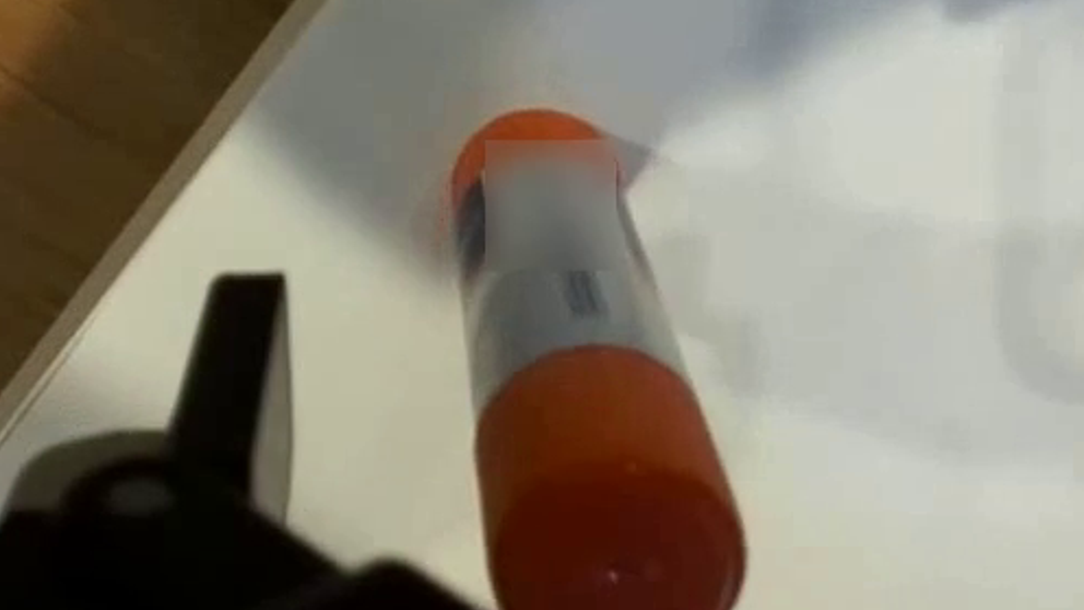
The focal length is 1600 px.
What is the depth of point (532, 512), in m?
0.16
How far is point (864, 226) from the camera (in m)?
0.27
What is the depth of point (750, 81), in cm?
25.4
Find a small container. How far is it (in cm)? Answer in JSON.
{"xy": [617, 545], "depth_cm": 16.3}
